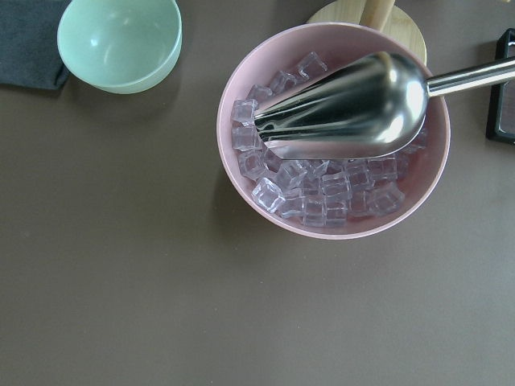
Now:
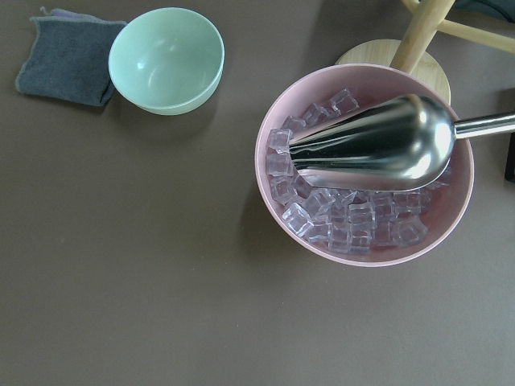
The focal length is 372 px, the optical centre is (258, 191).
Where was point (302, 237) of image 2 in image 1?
[274, 213]
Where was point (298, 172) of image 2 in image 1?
[266, 144]
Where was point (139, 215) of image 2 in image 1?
[106, 202]
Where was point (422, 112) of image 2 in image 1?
[392, 70]
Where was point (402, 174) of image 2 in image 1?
[375, 139]
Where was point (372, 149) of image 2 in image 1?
[341, 114]
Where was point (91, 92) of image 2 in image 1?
[44, 75]
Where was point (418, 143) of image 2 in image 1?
[389, 104]
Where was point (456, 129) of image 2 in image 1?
[429, 86]
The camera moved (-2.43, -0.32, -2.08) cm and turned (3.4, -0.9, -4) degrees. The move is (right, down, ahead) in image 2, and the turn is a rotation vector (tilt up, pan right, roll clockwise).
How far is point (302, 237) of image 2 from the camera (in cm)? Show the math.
In image 1: (274, 213)
Lens distortion: small
Without the rotation = (274, 213) rotated by (-3.4, 0.9, 4) degrees = (278, 237)
Parallax in x = 278 - 302 = -24 px
Pixels from centre = 278 - 258 = 20 px
Depth = (focal length * move right - pixels from centre * move ahead) / parallax = (372 * (-2.43) - 20 * (-2.08)) / (-24) = (-903.96 - (-41.6)) / (-24) = -862.36 / (-24) = 35.9 cm
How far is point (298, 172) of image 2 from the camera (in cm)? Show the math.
In image 1: (266, 144)
Lens distortion: small
Without the rotation = (266, 144) rotated by (-3.4, 0.9, 4) degrees = (274, 167)
Parallax in x = 274 - 298 = -24 px
Pixels from centre = 274 - 258 = 16 px
Depth = (focal length * move right - pixels from centre * move ahead) / parallax = (372 * (-2.43) - 16 * (-2.08)) / (-24) = (-903.96 - (-33.28)) / (-24) = -870.68 / (-24) = 36.3 cm
